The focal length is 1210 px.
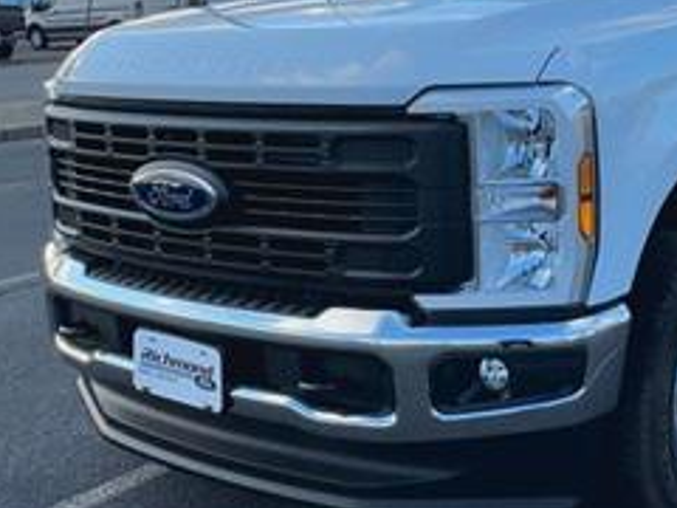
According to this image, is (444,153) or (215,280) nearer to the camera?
(444,153)

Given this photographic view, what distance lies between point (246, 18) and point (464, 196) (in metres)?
1.10

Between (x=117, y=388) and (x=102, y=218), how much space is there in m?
0.50

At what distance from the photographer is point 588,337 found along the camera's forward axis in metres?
2.89

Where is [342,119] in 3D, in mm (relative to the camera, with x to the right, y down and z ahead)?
(12, -325, 2961)

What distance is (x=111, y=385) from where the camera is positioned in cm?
360

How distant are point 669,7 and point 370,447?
1571 millimetres

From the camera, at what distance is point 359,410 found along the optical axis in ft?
9.80

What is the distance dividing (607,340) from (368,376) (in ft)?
1.94

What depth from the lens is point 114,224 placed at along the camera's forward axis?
365 cm

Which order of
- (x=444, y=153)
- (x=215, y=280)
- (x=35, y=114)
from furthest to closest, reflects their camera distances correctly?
(x=35, y=114), (x=215, y=280), (x=444, y=153)

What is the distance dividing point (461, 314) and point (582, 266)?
316 mm

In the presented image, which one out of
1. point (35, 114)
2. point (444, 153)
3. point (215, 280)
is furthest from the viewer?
point (35, 114)

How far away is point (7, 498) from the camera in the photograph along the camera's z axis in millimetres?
4180

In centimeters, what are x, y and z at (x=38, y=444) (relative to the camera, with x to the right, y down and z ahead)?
(-106, 68, 462)

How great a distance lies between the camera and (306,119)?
3021mm

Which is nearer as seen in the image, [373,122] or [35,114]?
[373,122]

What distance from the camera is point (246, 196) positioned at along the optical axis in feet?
10.5

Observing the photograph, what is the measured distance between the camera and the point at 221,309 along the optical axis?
3245mm

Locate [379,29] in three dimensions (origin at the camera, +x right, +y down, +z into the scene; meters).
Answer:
(0.10, -0.57, 3.09)

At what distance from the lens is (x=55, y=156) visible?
3960mm

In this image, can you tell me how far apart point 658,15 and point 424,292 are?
3.73ft
